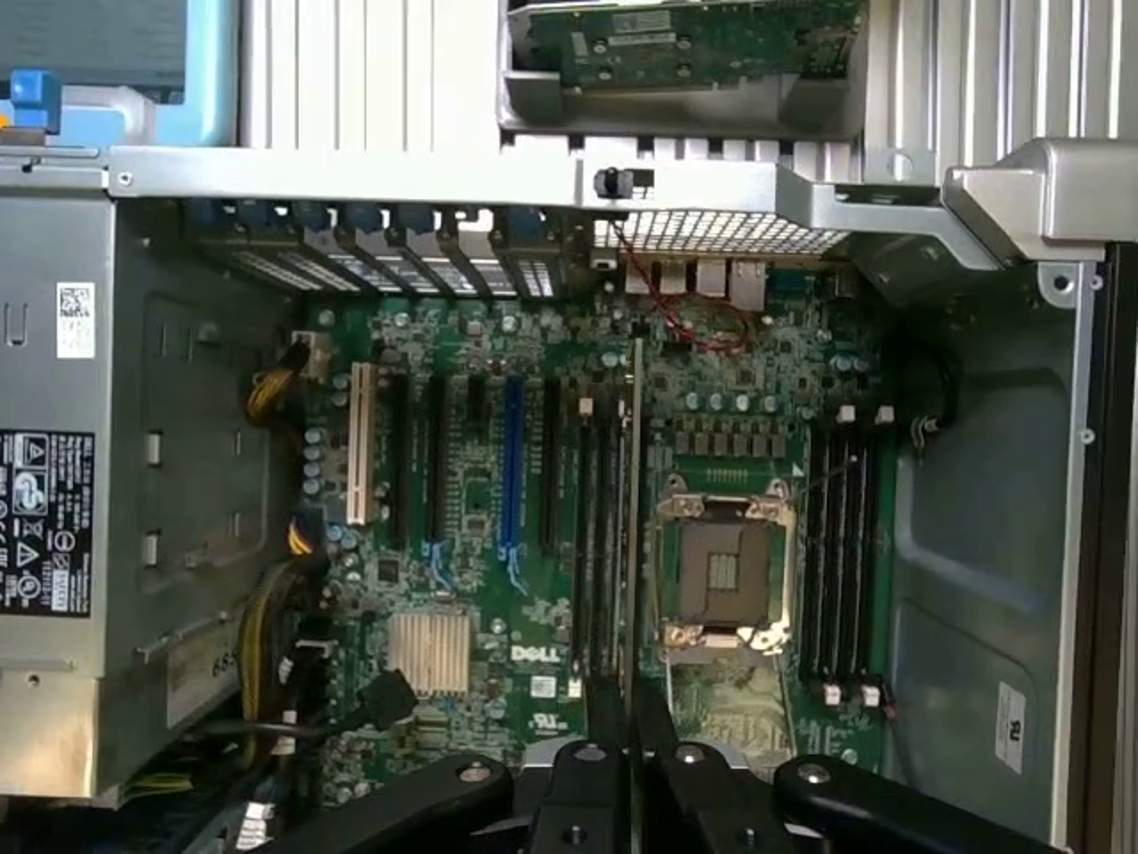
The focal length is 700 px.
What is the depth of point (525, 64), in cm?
35.7
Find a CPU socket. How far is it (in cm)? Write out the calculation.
Location: (721, 547)
Endpoints: (722, 495), (722, 652)
Size in the image = 652 - 495 = 157 px
Real size ≈ 8.4 cm
Depth = focal length × real size / size in the image = 700 × 8.4 / 157 = 37.5 cm
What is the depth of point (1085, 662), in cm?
22.7
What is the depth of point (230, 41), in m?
0.374
